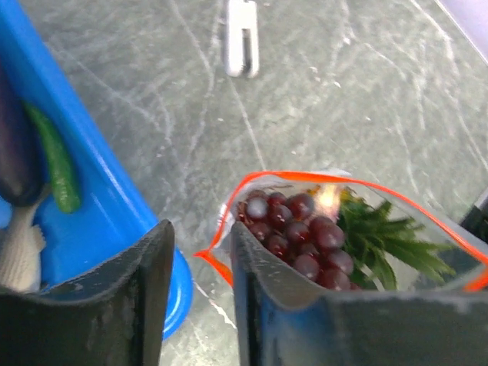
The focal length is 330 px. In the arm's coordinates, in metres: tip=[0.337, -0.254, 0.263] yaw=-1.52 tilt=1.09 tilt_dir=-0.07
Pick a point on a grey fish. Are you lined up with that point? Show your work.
Grey fish: at (6, 263)
Spot straight below the gripper: (163, 240)
Offset right in the picture ≈ -0.157 m
Offset up in the picture ≈ -0.026 m
Picture right, in the arm's axes = (cos(yaw), sin(yaw)) = (cos(-1.52), sin(-1.52)) = (0.051, -0.999)
Picture up, in the arm's axes = (-sin(yaw), cos(yaw)) = (0.999, 0.051)
Move = offset right × picture right + offset up × picture up = -0.157 × (0.051, -0.999) + (-0.026) × (0.999, 0.051) = (-0.034, 0.156) m
New position = tip + move = (0.337, -0.254) + (-0.034, 0.156) = (0.303, -0.098) m
Distance to move = √((-0.034)² + 0.156²) = 0.160 m
Lined up (within 0.02 m)? 0.160 ≥ 0.02, so no
